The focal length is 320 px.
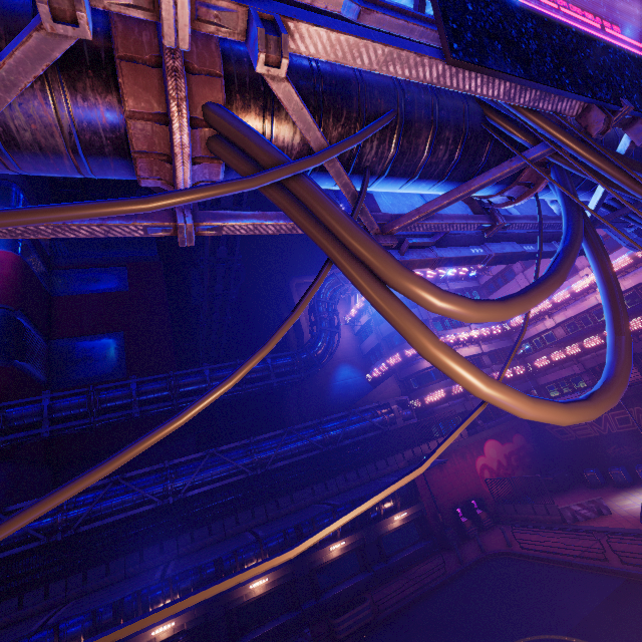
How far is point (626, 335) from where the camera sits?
338cm

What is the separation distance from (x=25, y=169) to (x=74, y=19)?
1.62 meters

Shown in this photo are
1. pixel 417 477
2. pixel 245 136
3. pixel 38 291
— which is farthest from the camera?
pixel 38 291

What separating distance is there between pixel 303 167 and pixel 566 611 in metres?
19.3

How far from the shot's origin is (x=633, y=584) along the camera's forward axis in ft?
43.0

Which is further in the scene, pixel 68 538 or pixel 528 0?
pixel 68 538

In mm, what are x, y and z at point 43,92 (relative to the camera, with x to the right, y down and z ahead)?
(-1971, -1622, 2281)

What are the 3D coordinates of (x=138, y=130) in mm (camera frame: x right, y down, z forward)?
(-1463, -1528, 2580)

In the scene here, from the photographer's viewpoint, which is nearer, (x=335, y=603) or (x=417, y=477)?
(x=335, y=603)

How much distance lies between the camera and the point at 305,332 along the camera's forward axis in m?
37.4

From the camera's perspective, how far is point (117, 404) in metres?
22.7

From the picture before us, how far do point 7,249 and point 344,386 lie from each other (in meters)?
33.5

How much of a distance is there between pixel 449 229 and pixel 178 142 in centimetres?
417

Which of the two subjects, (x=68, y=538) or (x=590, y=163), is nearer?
(x=590, y=163)

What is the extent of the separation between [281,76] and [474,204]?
15.3 feet

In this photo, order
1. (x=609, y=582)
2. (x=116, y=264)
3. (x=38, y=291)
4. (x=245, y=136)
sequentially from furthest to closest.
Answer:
(x=116, y=264) → (x=38, y=291) → (x=609, y=582) → (x=245, y=136)

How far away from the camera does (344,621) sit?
16078 millimetres

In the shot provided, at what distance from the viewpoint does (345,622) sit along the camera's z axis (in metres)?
16.1

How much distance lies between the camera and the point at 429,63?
8.89ft

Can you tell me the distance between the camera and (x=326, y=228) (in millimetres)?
2625

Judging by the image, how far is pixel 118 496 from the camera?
17.5m

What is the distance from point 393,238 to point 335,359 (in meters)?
33.5

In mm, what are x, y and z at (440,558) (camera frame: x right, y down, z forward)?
(7906, 15647, 21172)
